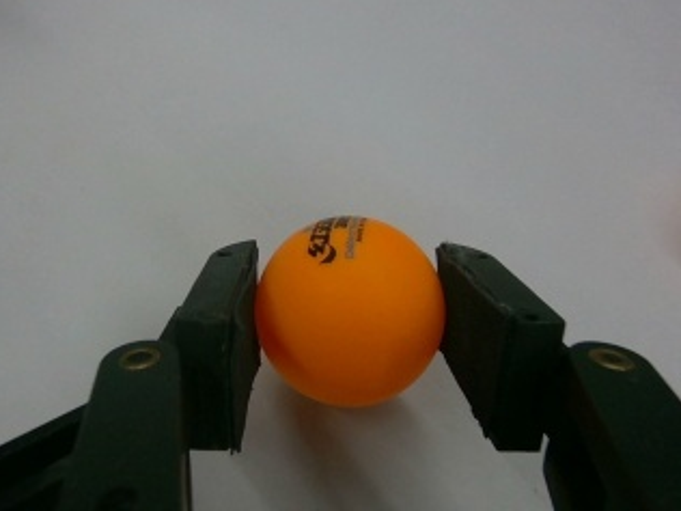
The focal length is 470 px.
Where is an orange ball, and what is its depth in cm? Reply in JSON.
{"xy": [350, 294], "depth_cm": 7.0}
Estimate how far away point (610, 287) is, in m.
0.15
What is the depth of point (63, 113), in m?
0.16
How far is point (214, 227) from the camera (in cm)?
14.6
